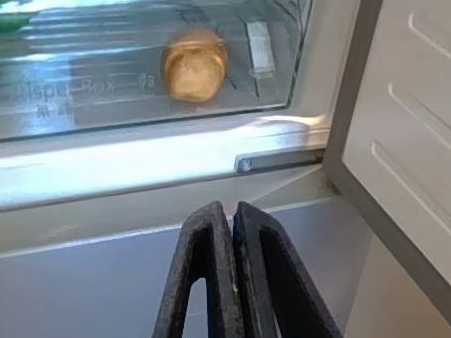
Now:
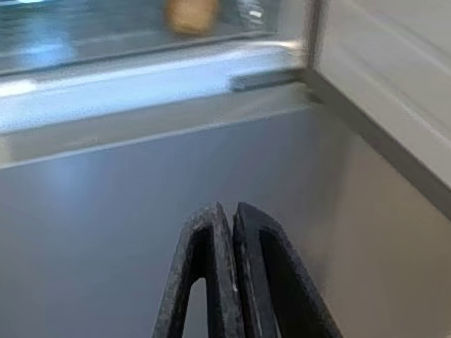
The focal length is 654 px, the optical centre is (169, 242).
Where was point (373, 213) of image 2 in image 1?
[388, 305]
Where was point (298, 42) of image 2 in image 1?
[321, 118]
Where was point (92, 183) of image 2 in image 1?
[63, 281]
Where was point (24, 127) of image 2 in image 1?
out of view
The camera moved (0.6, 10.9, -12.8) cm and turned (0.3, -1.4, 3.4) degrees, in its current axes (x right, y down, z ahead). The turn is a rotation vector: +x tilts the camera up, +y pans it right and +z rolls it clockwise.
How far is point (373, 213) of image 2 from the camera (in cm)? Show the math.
In image 1: (388, 305)
Lens distortion: small
With the camera's turn undone = (388, 305) rotated by (-0.3, 1.4, -3.4) degrees = (410, 295)
Parallax in y = 295 - 213 = 82 px
Pixels from centre = 295 - 242 = 53 px
Depth = (focal length × move down - pixels from centre × move ahead) / parallax = (654 × 10.9 - 53 × (-12.8)) / 82 = (7128.6 - (-678.4)) / 82 = 7807 / 82 = 95.2 cm
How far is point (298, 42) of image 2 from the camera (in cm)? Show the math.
In image 1: (321, 118)
Lens distortion: small
With the camera's turn undone = (321, 118) rotated by (-0.3, 1.4, -3.4) degrees = (330, 112)
Parallax in y = 112 - 42 = 70 px
Pixels from centre = 112 - 242 = -130 px
Depth = (focal length × move down - pixels from centre × move ahead) / parallax = (654 × 10.9 - (-130) × (-12.8)) / 70 = (7128.6 - 1664) / 70 = 5464.6 / 70 = 78.1 cm
